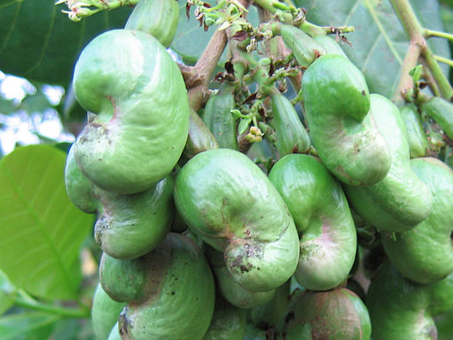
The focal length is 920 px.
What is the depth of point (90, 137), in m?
0.203
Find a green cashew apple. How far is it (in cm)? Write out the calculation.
Pixel: (129, 111)
Opposite edges: (126, 31), (133, 192)
Apparent size = sqrt((133 - 126)**2 + (192 - 31)**2) = 161 px
Physical size ~ 3.6 cm
Depth = focal length * physical size / apparent size = 920 * 3.6 / 161 = 20.6 cm
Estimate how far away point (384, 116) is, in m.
0.235
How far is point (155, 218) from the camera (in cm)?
21.4
